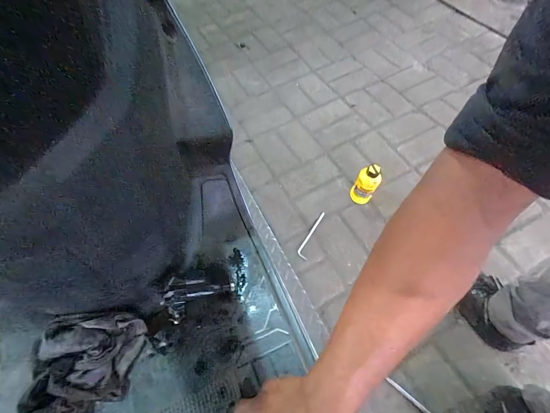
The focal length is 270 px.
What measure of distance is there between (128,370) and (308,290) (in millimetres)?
500

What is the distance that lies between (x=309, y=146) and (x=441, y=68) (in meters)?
0.715

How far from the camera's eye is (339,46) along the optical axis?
4.602 ft

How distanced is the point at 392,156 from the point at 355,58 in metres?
0.542

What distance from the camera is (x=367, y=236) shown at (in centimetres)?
84.2

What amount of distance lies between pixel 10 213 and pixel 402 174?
3.186ft

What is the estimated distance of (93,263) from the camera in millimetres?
381

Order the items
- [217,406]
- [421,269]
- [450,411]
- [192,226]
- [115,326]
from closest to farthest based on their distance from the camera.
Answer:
[421,269]
[217,406]
[115,326]
[192,226]
[450,411]

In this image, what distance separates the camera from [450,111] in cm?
103.4

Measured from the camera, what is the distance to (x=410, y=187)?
2.971 ft

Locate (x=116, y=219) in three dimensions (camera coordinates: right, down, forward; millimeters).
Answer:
(-235, 19, 400)

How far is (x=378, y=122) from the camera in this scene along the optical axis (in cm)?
104.4

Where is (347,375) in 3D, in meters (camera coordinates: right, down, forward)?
(0.060, 0.139, 0.222)

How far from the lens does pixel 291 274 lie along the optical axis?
0.779 metres

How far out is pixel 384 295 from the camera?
22.2cm

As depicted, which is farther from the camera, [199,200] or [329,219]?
[329,219]

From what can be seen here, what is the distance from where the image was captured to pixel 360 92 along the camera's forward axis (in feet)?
3.729

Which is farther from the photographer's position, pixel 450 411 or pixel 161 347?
pixel 450 411

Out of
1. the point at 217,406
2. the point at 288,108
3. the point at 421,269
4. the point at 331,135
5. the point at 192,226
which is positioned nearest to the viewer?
the point at 421,269

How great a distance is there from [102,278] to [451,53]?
5.001 feet

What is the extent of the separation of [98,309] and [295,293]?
0.496m

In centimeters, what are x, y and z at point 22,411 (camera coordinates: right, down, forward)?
(-29.0, 23.6, 31.0)
